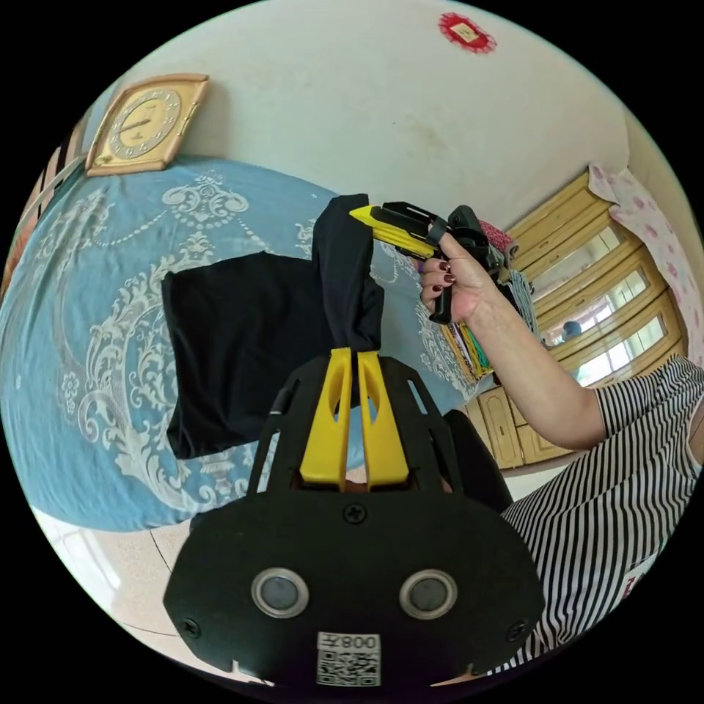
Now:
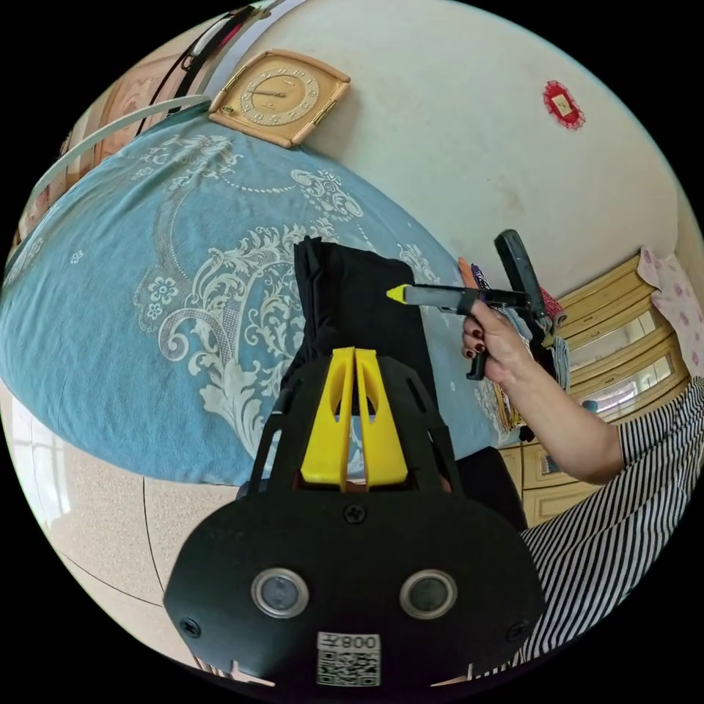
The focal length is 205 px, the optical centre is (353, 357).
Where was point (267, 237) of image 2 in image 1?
[135, 287]
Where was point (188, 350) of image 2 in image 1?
[99, 429]
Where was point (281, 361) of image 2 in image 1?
[165, 412]
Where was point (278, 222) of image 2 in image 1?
[145, 264]
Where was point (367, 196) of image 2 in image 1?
[255, 183]
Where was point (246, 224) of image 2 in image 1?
[116, 284]
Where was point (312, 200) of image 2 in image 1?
[184, 218]
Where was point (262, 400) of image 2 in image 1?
[158, 455]
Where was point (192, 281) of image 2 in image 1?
[85, 367]
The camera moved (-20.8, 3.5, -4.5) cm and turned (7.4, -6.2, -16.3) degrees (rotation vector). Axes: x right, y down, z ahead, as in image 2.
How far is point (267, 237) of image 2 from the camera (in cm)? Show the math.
Same point in image 1: (135, 287)
Lens distortion: too large to triangulate
Depth by eye ≈ 41.7 cm
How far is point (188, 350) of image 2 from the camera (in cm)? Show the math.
Same point in image 1: (99, 429)
Lens distortion: too large to triangulate
Depth by eye ≈ 25.1 cm
